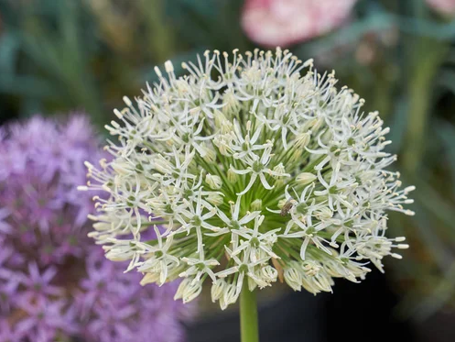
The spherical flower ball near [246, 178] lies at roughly 28.5 centimeters from the camera.
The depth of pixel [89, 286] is 33.1 centimeters.
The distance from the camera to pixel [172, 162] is 27.9 centimeters.
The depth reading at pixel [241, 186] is 28.2 centimeters.
